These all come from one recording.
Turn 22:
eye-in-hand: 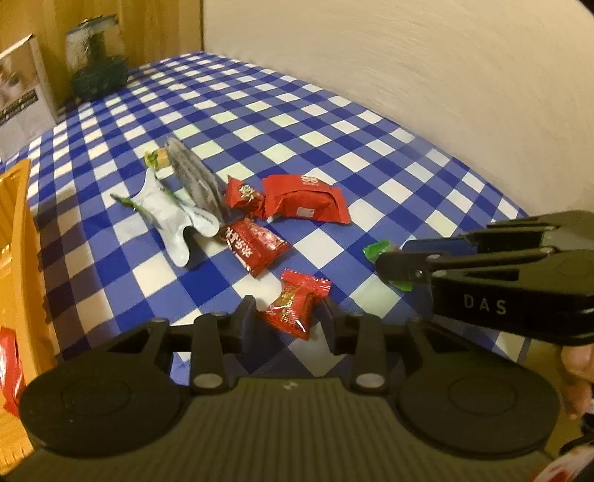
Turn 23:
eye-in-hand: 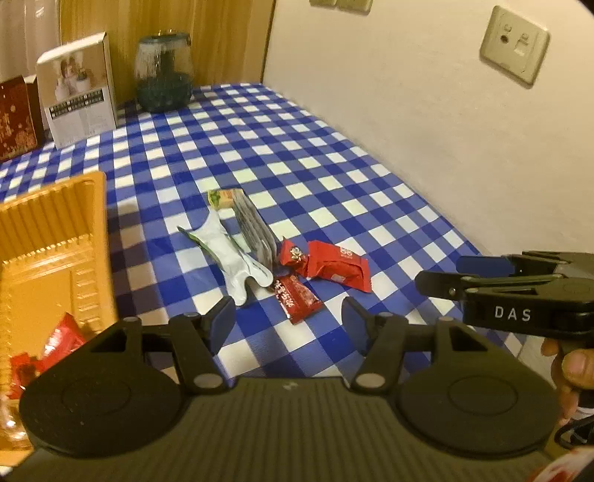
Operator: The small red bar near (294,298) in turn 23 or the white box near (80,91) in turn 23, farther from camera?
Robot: It would be the white box.
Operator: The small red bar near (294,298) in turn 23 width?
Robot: About 2.8 centimeters across.
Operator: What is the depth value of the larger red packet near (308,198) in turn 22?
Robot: I'd say 21.0 centimeters.
